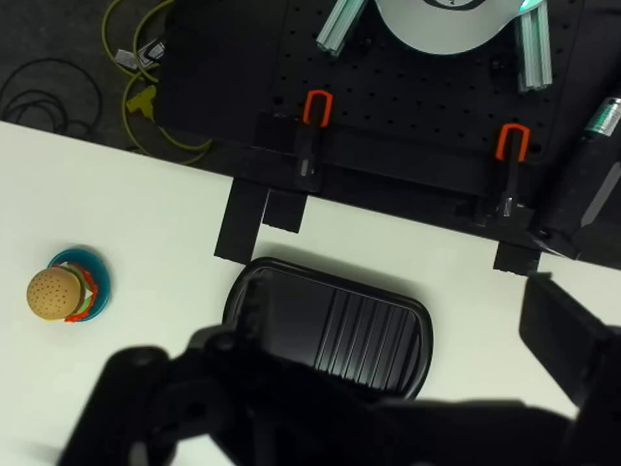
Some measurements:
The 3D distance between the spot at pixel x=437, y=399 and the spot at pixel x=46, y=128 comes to 169 centimeters.
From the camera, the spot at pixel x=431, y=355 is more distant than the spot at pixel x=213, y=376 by 46 centimeters.
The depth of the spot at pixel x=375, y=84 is 55 centimeters.
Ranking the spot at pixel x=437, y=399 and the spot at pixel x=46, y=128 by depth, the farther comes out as the spot at pixel x=46, y=128.
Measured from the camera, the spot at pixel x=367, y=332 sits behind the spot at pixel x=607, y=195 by 10 centimeters.
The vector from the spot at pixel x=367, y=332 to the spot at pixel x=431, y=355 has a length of 8 centimeters.
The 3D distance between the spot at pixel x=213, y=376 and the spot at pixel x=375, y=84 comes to 49 centimeters.
